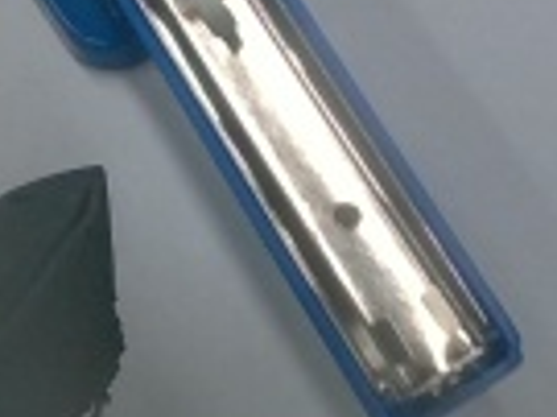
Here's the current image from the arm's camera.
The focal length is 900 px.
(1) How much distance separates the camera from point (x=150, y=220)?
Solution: 17.0 centimetres
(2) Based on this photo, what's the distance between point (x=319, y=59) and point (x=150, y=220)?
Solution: 5.0 centimetres
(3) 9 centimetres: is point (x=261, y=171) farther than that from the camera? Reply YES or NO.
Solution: YES
